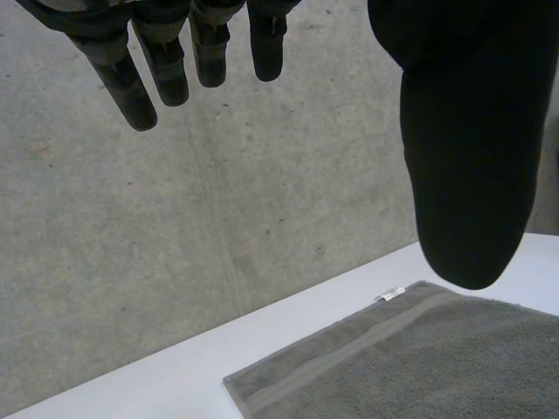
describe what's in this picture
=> Dark robot fingers hang into view from the top, above a grey towel with a small tag lying on a white surface, with a concrete-looking wall behind.
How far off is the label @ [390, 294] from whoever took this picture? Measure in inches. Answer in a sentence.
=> The camera sees the label @ [390, 294] at a depth of 23.8 inches.
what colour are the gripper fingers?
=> The gripper fingers are black.
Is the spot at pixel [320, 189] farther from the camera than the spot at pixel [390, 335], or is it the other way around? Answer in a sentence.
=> Of the spot at pixel [320, 189] and the spot at pixel [390, 335], the camera is farther from the spot at pixel [320, 189].
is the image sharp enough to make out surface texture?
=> Yes, it's reasonably sharp, with marks on the wall and the cloth's texture visible.
